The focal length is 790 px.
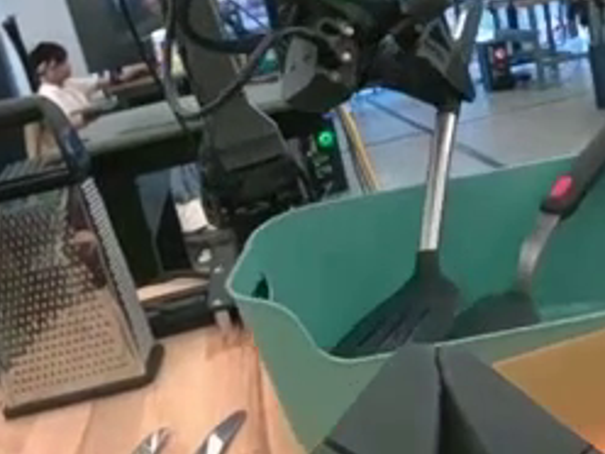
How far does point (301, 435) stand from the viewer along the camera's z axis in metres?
0.453

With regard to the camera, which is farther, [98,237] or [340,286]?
[98,237]

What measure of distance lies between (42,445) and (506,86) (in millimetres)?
5356

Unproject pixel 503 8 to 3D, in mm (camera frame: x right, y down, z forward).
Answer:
(1405, -1515, 5414)

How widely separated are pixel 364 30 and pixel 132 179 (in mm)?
733

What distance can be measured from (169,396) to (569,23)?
17.443 ft

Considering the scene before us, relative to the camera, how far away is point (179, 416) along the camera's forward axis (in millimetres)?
582

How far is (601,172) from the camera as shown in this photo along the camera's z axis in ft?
1.795

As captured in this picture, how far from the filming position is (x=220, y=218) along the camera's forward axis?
0.739m

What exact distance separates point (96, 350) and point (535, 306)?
1.160 feet

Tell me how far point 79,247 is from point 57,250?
0.017 meters

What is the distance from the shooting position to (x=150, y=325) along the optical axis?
75.4cm

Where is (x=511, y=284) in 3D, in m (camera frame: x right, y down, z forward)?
(0.155, 0.042, 0.572)

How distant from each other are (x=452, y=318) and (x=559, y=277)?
10.2 centimetres

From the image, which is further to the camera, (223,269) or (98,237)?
(223,269)

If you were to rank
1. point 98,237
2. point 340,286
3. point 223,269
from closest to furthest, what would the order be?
1. point 340,286
2. point 98,237
3. point 223,269

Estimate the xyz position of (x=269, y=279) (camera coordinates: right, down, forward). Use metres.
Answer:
(-0.021, 0.035, 0.531)

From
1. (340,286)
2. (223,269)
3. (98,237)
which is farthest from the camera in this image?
(223,269)

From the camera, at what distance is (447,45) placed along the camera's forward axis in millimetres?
525

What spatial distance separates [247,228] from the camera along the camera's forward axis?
0.746 metres

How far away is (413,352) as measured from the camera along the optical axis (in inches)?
3.92

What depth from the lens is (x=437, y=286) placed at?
54.2 cm

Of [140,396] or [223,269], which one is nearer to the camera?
[140,396]
